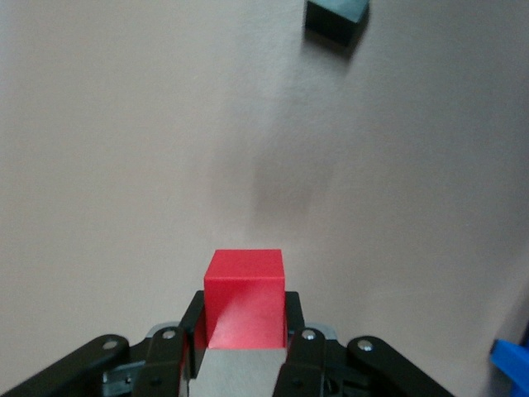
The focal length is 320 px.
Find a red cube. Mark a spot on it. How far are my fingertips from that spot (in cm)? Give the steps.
Where the fingertips would meet: pixel (246, 323), depth: about 16.4 cm
Red cube: pixel (245, 296), depth: about 13.6 cm
Ahead = object depth - fingertip depth = 13.6 - 16.4 = -2.8 cm
Right of the fingertips: about 0.1 cm
Down from the fingertips: about -2.2 cm
Straight-line distance = sqrt(ahead^2 + right^2 + down^2) = sqrt((-2.8)^2 + 0.1^2 + (-2.2)^2) = 3.6 cm
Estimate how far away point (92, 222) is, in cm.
25.1
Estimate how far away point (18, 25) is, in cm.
24.5
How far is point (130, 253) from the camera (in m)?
0.249
